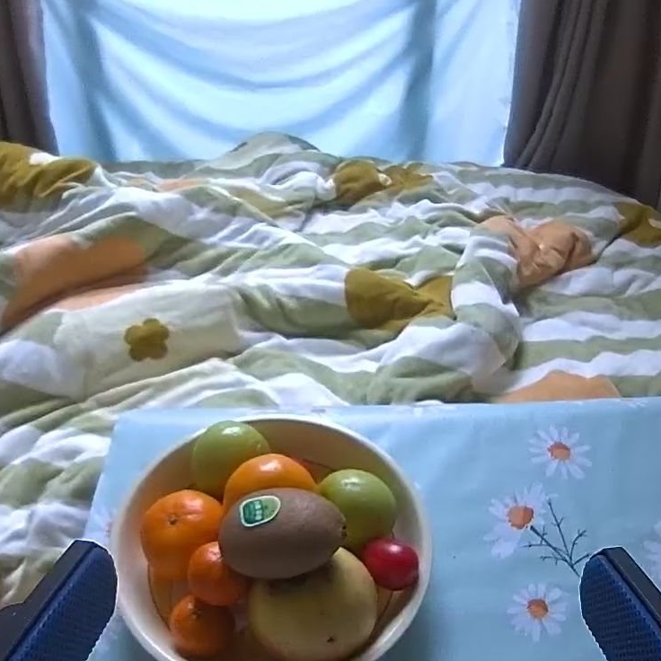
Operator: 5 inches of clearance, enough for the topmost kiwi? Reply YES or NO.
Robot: YES
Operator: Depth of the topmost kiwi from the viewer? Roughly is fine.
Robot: 10 inches
